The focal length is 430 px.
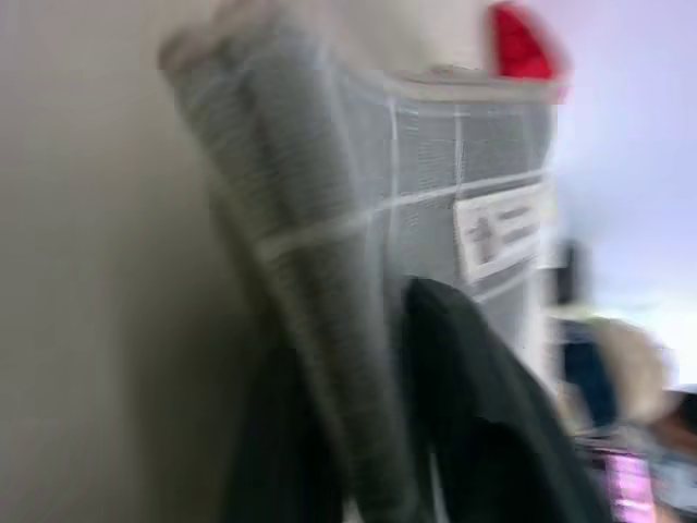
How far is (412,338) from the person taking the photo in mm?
72

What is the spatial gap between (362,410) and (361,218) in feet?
0.092

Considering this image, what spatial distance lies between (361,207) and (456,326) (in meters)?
0.024

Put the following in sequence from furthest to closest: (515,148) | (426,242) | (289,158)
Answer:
1. (515,148)
2. (426,242)
3. (289,158)

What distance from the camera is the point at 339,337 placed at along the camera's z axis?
0.203ft

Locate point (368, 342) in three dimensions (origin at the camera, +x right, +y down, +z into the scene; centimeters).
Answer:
(0.3, 1.2, 6.3)

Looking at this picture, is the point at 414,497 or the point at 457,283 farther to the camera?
the point at 457,283

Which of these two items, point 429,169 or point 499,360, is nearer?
point 499,360

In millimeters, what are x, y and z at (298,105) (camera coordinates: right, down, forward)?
(-6, -21, 57)

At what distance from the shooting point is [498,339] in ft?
0.228

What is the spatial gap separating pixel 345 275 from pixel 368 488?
0.106 feet

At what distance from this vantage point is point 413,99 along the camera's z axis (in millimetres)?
97

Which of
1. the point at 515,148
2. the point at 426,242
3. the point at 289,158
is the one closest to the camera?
the point at 289,158

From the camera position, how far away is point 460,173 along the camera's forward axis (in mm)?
117

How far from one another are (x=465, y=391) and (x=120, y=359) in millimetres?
60

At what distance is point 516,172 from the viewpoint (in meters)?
0.141

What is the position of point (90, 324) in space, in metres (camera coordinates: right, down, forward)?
(-0.045, 0.011, 0.075)

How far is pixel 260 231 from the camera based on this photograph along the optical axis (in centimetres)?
6.1

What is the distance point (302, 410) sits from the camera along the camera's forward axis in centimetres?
6.0

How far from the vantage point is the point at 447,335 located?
66 millimetres

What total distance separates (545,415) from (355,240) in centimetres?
3.7

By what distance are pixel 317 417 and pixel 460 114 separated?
3.44 inches
